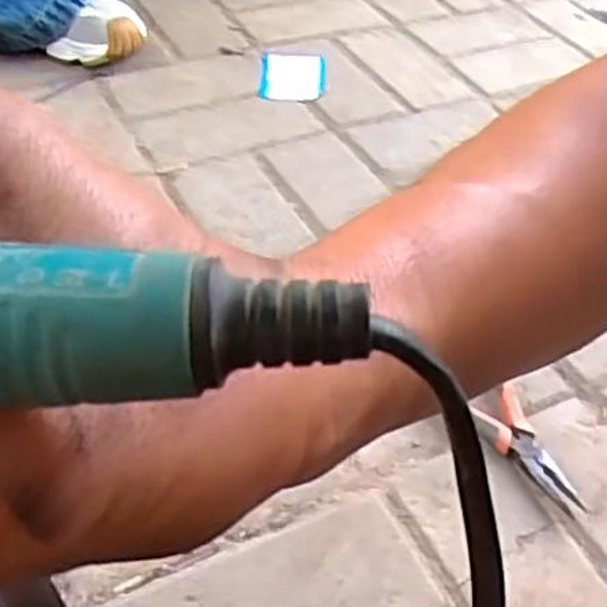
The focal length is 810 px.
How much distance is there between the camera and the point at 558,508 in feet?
1.774

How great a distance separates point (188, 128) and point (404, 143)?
231 millimetres

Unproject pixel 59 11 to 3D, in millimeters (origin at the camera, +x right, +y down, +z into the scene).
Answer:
(-268, -323, 902)

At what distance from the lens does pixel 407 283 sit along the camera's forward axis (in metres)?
0.172

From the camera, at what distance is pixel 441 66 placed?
1.001m

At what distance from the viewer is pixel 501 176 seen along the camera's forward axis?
0.727 ft

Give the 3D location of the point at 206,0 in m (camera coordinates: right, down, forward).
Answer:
(-0.130, -0.413, 1.098)

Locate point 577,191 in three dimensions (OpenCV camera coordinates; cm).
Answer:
(8.0, -3.3, 22.8)

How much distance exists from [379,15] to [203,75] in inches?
11.77

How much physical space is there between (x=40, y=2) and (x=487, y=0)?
24.23 inches

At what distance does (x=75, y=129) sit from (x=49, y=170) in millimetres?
769

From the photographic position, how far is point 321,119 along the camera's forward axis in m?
0.890

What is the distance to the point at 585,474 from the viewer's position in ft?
1.840

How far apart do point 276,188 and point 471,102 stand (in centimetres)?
28.7

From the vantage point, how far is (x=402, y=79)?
95.9cm

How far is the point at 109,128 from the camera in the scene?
0.858 meters

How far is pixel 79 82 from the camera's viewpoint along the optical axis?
911mm

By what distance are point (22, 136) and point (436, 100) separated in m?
0.863
